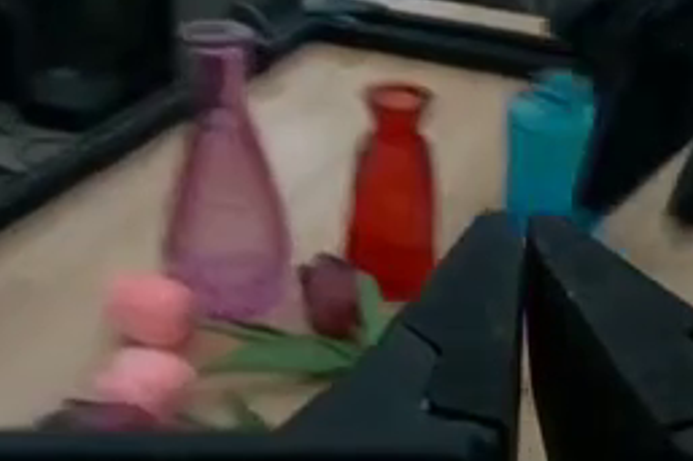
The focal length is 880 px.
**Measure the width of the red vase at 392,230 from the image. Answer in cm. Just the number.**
4.1

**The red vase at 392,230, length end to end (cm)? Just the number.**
11.6

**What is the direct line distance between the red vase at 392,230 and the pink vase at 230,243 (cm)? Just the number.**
8.2

